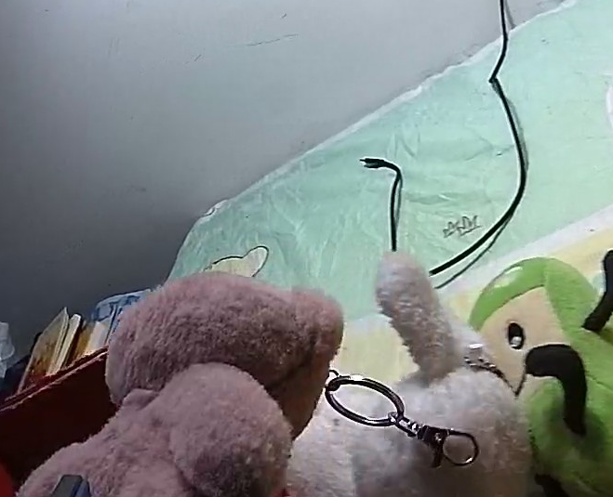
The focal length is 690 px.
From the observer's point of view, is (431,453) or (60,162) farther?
(60,162)

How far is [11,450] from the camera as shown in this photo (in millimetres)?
517

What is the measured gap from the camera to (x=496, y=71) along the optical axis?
620 millimetres

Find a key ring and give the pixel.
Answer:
(357, 398)

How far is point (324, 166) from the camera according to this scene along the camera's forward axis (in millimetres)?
735

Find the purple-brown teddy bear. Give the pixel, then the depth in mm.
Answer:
(208, 432), 128 mm

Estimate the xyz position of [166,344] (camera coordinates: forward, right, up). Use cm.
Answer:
(15.7, -3.2, -2.2)

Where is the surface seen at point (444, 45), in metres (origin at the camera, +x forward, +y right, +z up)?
(0.688, 0.147, 0.208)

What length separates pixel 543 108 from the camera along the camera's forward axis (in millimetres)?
530

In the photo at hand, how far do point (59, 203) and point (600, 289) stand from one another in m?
0.758

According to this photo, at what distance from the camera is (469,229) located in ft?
1.619

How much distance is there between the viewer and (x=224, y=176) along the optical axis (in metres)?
0.848

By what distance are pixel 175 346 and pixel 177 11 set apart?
2.066 feet

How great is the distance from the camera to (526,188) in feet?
1.579

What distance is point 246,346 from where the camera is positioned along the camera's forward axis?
0.517 feet

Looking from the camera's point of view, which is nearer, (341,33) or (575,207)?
(575,207)

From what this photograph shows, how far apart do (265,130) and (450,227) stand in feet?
1.121

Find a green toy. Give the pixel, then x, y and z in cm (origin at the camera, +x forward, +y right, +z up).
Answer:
(571, 395), at (24.9, 10.4, -5.3)

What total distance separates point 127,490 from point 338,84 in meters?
0.658

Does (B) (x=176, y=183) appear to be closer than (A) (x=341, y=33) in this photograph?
No
